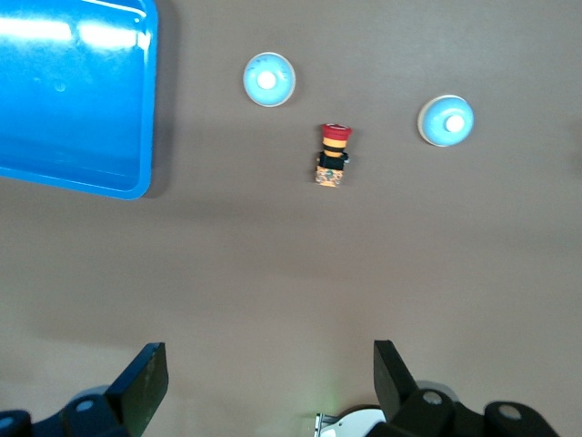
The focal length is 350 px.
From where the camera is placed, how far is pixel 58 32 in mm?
435

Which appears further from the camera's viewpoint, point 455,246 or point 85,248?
point 85,248

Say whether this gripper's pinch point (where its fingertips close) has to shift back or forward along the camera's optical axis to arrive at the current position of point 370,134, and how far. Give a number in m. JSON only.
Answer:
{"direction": "forward", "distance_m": 0.301}

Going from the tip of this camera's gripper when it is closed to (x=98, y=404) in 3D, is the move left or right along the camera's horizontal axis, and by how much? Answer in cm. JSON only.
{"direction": "left", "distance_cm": 4.7}

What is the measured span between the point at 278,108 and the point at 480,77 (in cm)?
25.5

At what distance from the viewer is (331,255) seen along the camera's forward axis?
1.740ft

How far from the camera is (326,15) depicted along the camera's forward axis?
1.373 feet

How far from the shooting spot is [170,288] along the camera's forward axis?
56.6 cm

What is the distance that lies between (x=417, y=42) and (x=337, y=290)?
1.181 ft

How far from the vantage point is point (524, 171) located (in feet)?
1.548

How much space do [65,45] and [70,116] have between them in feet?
0.287

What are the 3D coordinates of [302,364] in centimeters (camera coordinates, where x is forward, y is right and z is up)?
(60.8, 1.6, -25.0)

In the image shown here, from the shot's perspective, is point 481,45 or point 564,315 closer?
point 481,45

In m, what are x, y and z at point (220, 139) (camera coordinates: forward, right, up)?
(0.477, -0.098, 0.109)

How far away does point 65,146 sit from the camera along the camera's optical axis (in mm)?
488

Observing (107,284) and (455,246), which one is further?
(107,284)

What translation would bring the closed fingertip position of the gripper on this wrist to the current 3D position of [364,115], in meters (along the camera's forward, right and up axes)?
(0.293, 0.103, 0.196)

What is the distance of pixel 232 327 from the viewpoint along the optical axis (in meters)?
0.587

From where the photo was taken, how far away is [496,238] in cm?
50.8

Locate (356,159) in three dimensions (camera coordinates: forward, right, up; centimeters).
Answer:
(47.8, 8.7, 8.2)

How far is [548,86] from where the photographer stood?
43.4cm

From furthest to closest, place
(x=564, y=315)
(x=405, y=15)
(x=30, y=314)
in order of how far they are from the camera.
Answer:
(x=30, y=314) > (x=564, y=315) > (x=405, y=15)

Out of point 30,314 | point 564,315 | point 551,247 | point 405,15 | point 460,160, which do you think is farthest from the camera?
point 30,314

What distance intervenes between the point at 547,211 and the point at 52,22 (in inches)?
27.50

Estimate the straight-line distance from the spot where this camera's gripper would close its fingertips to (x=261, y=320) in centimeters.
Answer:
43.1

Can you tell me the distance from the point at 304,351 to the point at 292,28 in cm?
48.9

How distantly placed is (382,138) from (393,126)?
0.021 meters
